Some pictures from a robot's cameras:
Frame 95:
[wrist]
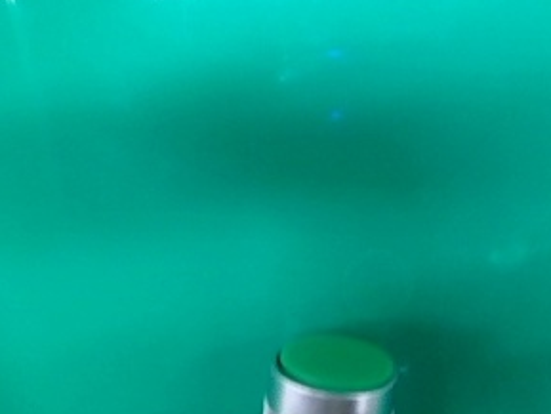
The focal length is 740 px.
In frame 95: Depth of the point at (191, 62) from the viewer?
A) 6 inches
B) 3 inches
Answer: A)
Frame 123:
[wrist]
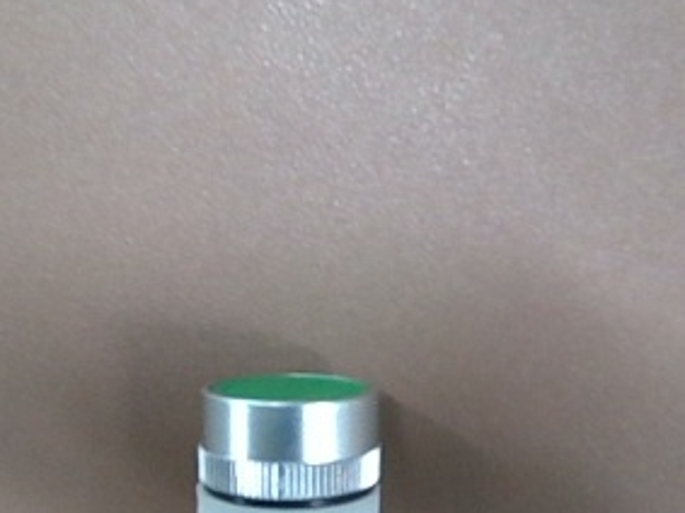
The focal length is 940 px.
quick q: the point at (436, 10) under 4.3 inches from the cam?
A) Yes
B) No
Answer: B)
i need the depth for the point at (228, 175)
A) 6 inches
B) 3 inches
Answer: A)
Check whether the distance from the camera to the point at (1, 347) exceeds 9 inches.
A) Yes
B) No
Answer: B)
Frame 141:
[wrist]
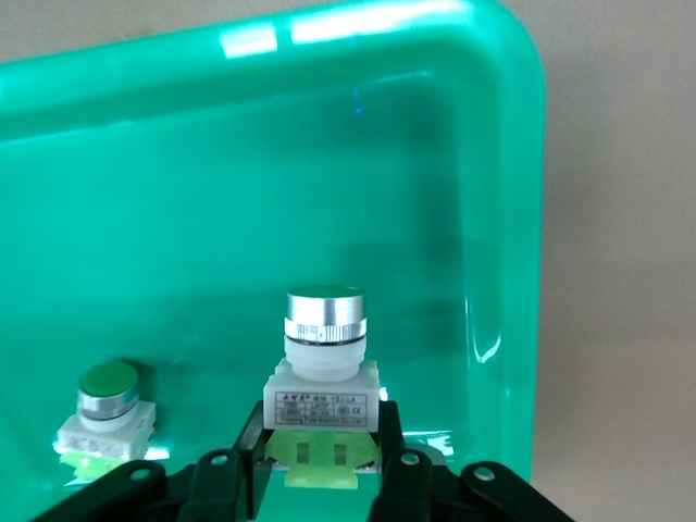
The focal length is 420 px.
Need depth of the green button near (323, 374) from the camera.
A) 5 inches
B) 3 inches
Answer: A)
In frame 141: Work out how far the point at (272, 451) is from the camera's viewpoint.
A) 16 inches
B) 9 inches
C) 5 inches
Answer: C)
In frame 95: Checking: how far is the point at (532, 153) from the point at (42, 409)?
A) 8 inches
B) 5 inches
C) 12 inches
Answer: B)
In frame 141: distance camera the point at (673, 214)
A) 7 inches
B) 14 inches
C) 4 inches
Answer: A)
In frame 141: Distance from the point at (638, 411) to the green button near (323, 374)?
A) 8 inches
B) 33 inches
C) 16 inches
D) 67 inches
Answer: A)
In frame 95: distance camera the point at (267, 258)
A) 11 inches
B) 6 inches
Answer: B)
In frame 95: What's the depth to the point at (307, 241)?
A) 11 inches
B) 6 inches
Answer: B)
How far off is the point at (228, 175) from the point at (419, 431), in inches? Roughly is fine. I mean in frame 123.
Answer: 2 inches
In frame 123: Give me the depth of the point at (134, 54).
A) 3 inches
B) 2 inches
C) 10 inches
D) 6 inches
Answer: D)
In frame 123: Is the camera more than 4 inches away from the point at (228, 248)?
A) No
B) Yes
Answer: B)
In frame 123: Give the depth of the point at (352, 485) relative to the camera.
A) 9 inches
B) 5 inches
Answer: B)
